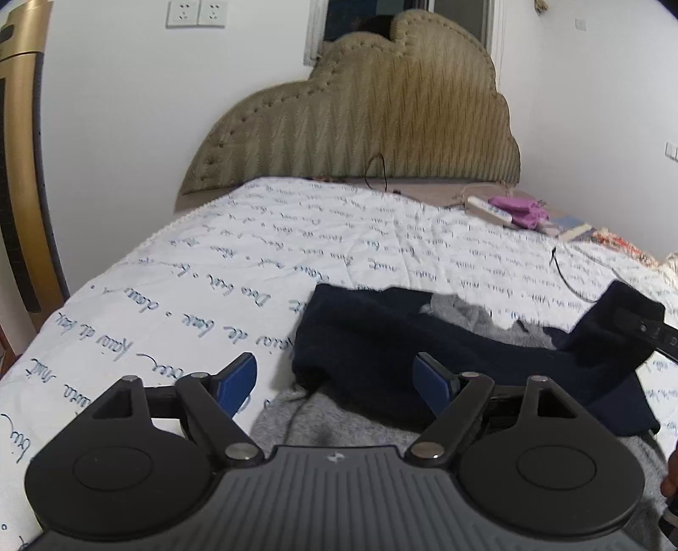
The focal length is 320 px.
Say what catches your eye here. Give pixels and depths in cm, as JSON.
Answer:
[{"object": "white bedsheet", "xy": [237, 271], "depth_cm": 37.4}, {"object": "grey sweater", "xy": [339, 418], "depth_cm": 21.0}]

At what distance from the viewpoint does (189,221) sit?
1.607 feet

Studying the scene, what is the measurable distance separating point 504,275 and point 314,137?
73.3 cm

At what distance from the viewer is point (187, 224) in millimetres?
476

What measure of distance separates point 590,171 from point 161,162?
7.661 ft

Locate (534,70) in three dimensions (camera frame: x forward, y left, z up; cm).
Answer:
(155.2, -140.9, 149.3)

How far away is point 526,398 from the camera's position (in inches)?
3.03

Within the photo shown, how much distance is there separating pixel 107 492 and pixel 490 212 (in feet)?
3.550

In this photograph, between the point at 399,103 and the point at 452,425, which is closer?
the point at 452,425

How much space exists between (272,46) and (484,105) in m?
1.159

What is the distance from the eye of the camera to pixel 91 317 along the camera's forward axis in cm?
25.4

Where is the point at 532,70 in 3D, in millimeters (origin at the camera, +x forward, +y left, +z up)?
(1530, -1370, 1473)

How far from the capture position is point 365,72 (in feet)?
3.003

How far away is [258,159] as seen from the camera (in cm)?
87.2

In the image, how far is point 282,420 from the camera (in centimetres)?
20.6

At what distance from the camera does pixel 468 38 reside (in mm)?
1094

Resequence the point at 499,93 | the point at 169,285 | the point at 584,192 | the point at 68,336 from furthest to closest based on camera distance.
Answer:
the point at 584,192, the point at 499,93, the point at 169,285, the point at 68,336

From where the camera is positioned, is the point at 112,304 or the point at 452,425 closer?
the point at 452,425
